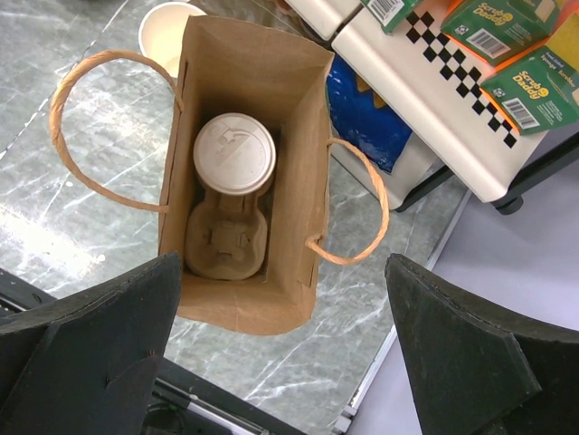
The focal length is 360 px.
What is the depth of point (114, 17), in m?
0.490
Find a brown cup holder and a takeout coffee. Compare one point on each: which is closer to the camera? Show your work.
Brown cup holder: pixel (227, 243), depth: about 49.7 cm
Takeout coffee: pixel (233, 154), depth: about 38.6 cm
Depths: 38.6 < 49.7
Closer: takeout coffee
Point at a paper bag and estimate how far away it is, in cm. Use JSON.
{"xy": [242, 63], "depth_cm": 31.4}
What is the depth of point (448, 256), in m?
0.621
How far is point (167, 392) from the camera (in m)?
0.500
